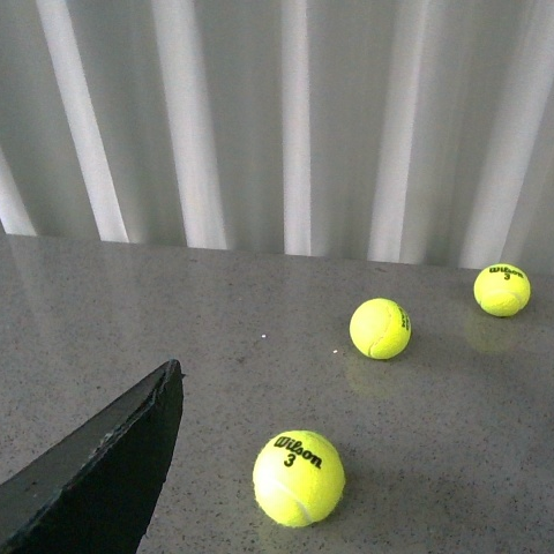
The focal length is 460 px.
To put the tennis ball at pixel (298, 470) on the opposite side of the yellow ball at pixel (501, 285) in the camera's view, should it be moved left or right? Right.
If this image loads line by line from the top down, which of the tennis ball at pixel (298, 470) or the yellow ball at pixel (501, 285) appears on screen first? The yellow ball.
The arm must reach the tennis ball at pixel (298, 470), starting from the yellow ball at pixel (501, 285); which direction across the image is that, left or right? Left.
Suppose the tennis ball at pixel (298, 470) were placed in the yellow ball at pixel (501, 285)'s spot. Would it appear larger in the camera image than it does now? No.
